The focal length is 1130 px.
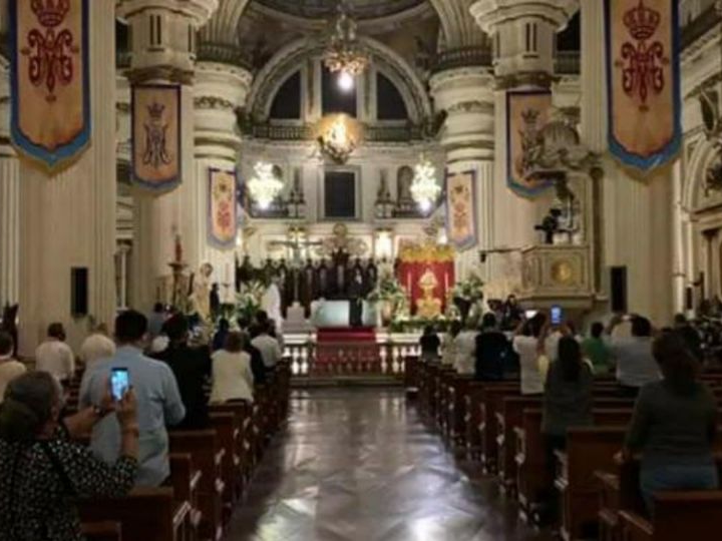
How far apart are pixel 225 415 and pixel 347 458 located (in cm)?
320

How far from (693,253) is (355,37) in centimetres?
1379

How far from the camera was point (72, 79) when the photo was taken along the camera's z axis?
13.2 metres

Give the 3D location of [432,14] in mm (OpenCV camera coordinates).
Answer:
(2639, -9436, 41502)

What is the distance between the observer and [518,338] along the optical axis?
37.7 feet

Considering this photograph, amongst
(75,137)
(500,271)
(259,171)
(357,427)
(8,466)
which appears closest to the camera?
(8,466)

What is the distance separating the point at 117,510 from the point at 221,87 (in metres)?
26.8

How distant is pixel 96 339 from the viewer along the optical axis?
455 inches

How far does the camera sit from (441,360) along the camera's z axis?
64.8 ft

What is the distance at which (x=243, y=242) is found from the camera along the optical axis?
139 feet

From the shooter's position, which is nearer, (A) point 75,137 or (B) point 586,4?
(A) point 75,137

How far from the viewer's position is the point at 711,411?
528 cm

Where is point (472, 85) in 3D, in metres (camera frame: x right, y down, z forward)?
(3.22, -5.32, 32.45)

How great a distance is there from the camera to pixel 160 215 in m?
22.2

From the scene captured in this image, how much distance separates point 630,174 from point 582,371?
277 inches

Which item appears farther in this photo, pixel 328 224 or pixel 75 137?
pixel 328 224

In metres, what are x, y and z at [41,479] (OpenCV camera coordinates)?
(-1.04, 0.68, 3.66)

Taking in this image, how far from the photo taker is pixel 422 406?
19357 millimetres

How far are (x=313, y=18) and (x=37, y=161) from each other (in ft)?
97.0

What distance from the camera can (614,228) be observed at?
52.0 feet

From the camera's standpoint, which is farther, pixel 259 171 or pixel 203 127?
pixel 259 171

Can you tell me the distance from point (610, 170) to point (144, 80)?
978cm

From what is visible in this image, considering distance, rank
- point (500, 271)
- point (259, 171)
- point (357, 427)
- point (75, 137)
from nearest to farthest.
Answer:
point (75, 137), point (357, 427), point (500, 271), point (259, 171)
